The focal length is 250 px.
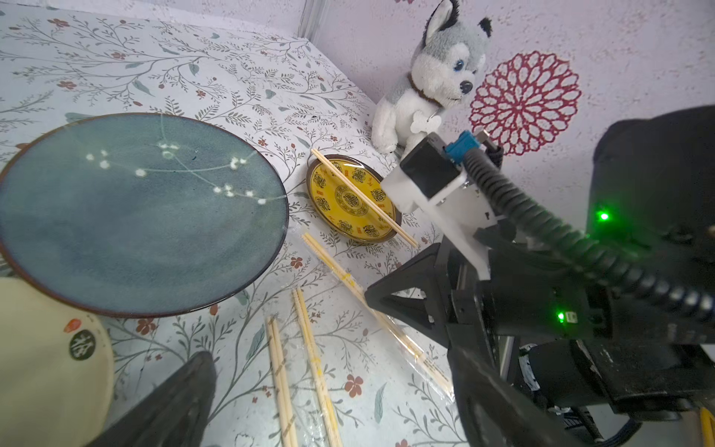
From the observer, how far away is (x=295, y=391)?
19.6cm

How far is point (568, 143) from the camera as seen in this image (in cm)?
46.0

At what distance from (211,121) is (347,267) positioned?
0.841 feet

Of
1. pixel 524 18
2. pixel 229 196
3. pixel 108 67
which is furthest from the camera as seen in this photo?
pixel 524 18

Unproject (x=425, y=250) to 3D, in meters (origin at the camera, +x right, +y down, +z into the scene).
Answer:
(0.068, 0.022, 0.200)

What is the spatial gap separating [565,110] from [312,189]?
1.568 feet

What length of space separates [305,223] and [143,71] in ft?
0.943

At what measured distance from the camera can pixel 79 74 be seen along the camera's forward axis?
0.921 feet

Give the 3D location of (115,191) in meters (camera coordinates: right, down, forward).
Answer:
(-0.191, -0.023, 0.214)

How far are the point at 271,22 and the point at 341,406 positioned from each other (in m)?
0.745

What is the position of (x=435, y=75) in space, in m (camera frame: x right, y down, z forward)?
(0.150, -0.214, 0.393)

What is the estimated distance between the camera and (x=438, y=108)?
44.0 cm

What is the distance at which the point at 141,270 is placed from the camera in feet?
0.620

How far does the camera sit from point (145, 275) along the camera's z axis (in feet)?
0.615

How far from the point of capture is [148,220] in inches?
8.41

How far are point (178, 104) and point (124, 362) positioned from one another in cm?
28.8

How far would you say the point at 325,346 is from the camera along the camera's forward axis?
22.7 centimetres

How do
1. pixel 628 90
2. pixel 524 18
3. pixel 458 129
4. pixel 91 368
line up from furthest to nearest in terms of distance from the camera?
pixel 458 129 > pixel 524 18 > pixel 628 90 > pixel 91 368

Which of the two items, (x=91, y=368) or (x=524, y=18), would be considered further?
(x=524, y=18)

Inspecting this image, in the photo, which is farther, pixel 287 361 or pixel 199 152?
pixel 199 152

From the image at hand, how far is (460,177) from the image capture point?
5.68 inches

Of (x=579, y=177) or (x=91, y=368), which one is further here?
(x=579, y=177)
